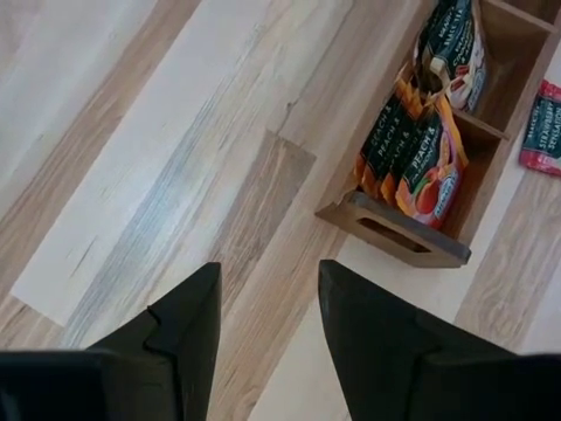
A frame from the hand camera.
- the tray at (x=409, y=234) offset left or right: right 7.7 cm
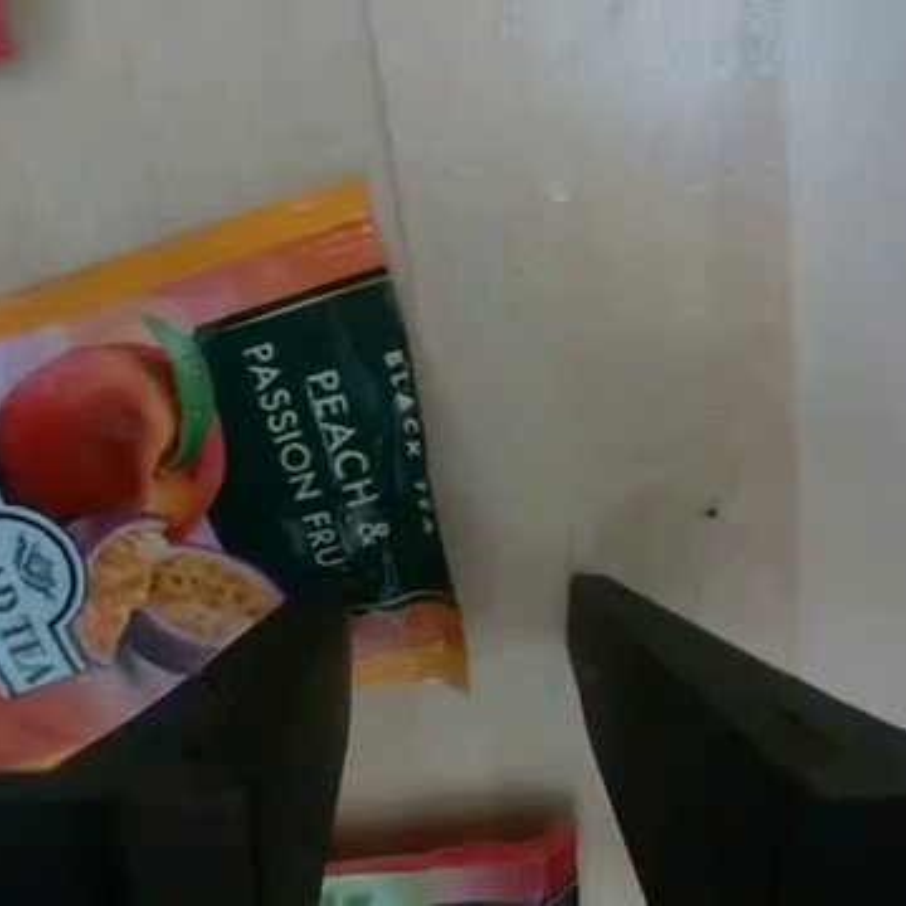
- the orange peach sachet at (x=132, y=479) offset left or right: left 4.3 cm
